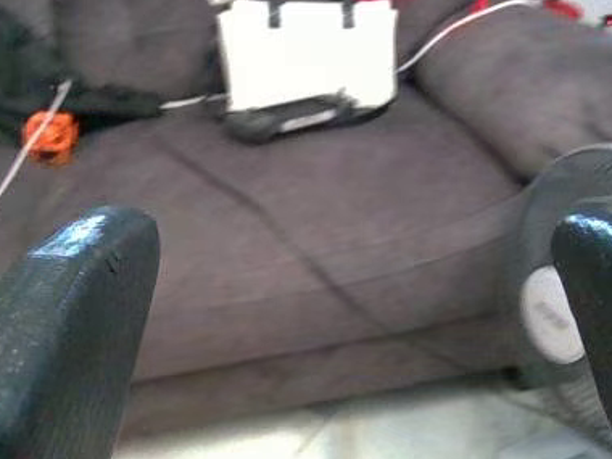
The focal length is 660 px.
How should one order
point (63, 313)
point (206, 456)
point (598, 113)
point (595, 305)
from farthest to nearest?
1. point (206, 456)
2. point (598, 113)
3. point (595, 305)
4. point (63, 313)

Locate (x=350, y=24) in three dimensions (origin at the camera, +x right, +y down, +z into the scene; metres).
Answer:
(0.075, -0.349, 1.104)

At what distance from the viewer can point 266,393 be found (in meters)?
1.01

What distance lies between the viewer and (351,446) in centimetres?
107.9

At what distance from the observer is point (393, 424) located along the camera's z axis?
1111mm

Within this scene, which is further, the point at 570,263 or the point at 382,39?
the point at 382,39

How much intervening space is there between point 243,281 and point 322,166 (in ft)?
0.66

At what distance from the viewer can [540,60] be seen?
0.96 meters

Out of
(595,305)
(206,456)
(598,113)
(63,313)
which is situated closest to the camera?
(63,313)

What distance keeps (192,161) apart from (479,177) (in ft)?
1.35

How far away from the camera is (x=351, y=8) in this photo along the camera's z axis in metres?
1.10

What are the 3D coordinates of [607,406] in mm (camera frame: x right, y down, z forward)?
(41, 24, 91)

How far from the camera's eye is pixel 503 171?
92.9cm

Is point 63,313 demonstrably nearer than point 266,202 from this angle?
Yes

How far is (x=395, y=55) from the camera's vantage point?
1238mm

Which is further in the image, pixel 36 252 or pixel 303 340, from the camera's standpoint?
pixel 303 340

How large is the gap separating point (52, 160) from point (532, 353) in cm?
76.6

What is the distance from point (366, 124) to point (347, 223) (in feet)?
0.76

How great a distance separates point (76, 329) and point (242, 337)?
33.20 inches

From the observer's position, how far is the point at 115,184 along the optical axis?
36.93 inches

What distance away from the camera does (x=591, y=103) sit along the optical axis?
2.832 ft

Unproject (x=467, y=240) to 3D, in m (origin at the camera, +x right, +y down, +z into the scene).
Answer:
(0.217, 0.014, 0.887)

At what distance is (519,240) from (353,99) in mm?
376
